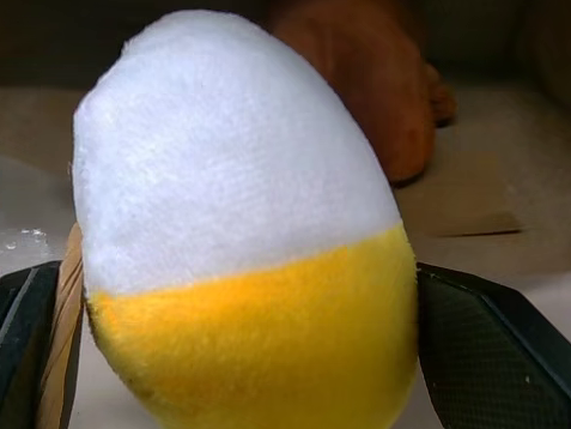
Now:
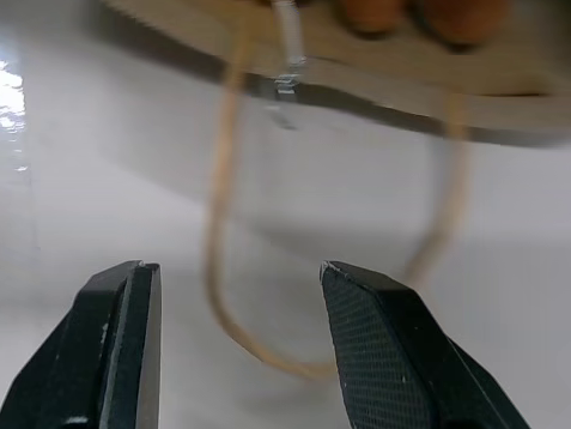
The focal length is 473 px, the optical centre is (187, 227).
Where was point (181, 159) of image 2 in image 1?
hidden
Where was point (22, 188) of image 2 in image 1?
hidden
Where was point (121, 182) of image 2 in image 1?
hidden
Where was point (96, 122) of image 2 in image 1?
hidden
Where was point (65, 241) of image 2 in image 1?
[95, 369]
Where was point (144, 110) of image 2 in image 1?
hidden
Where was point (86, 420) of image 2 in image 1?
on the gripper
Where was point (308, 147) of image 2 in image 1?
hidden
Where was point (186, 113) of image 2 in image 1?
hidden
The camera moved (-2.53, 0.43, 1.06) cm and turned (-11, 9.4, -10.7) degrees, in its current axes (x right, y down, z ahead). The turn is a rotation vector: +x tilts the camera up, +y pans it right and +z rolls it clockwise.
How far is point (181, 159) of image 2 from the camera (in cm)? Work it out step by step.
Same point in image 1: hidden, so can't triangulate
Estimated depth ≈ 16.2 cm
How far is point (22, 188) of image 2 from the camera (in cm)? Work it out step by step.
Same point in image 1: hidden, so can't triangulate
Estimated depth ≈ 15.6 cm
